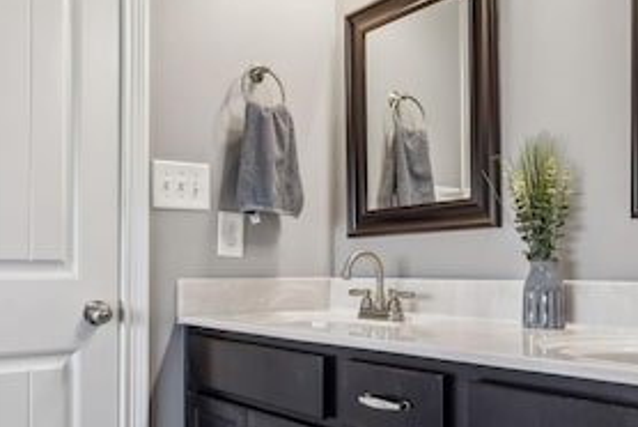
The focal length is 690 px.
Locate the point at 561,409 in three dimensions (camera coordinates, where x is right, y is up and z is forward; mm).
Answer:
(347, -286, 997)

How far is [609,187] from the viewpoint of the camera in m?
1.60

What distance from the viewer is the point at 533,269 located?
161 cm

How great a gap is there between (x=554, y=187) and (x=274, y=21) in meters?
1.01

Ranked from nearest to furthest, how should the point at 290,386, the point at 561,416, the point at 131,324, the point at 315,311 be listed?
1. the point at 561,416
2. the point at 290,386
3. the point at 131,324
4. the point at 315,311

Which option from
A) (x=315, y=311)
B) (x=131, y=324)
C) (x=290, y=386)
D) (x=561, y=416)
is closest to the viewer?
(x=561, y=416)

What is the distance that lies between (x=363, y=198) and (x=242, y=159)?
0.42m

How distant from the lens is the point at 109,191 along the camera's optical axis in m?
1.77

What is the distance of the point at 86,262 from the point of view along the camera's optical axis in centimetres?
172

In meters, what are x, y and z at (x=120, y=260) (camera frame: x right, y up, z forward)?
(-0.52, -0.13, 1.78)

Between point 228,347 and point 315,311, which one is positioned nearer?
point 228,347

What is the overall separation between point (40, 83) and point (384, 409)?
1130 millimetres

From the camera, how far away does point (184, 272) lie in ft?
6.27

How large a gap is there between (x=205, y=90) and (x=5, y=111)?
0.57 metres

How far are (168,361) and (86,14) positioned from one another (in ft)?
3.03

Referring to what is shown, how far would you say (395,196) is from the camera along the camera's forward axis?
2087 mm

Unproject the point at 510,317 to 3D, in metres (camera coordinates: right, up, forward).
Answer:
(0.47, -0.27, 1.74)

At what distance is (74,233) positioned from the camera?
171 centimetres

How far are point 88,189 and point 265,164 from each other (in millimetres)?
499

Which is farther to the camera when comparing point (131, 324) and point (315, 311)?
point (315, 311)

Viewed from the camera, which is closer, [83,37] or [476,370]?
[476,370]

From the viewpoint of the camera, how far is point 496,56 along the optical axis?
1.85 metres

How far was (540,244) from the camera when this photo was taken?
5.29ft
